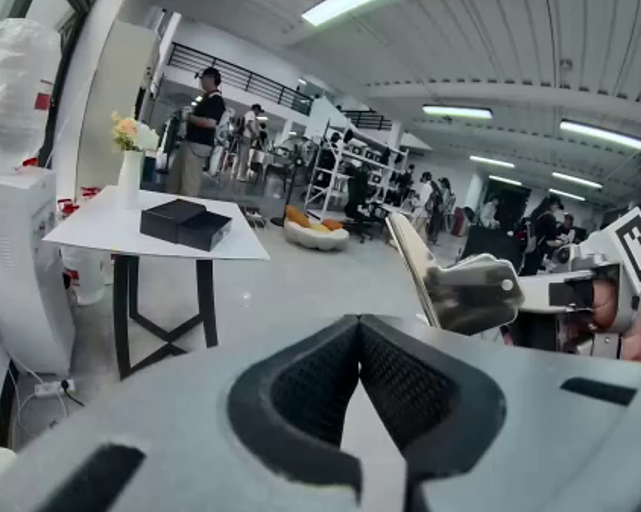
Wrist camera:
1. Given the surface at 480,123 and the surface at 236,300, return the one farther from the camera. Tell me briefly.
The surface at 480,123 is deeper.
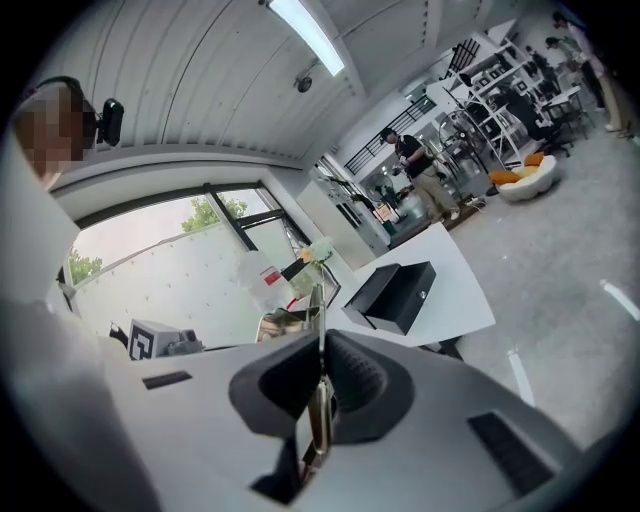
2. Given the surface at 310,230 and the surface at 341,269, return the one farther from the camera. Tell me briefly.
The surface at 310,230 is deeper.
